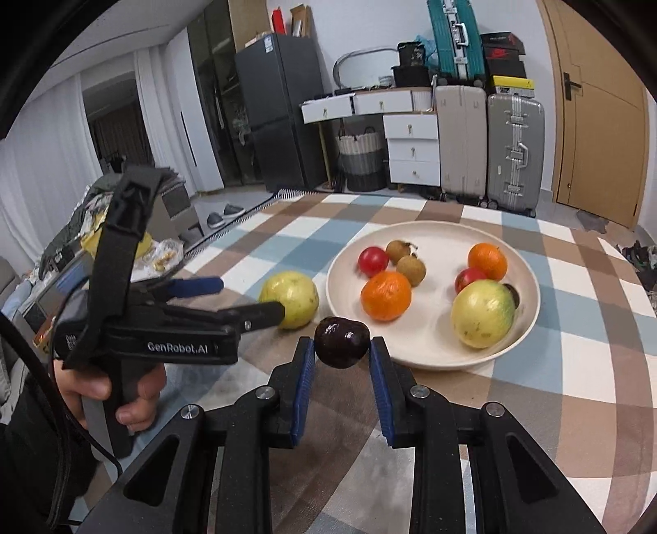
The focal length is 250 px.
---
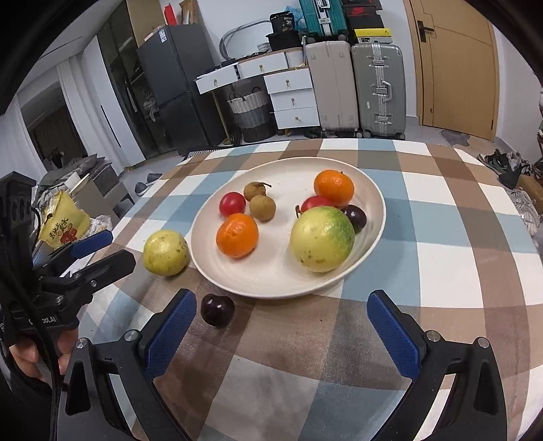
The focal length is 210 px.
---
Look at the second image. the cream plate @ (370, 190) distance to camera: 7.8 inches
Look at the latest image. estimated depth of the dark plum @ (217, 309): 5.7 inches
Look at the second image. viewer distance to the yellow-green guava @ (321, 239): 5.4 inches
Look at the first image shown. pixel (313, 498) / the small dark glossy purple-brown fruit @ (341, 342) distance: 4.0 inches
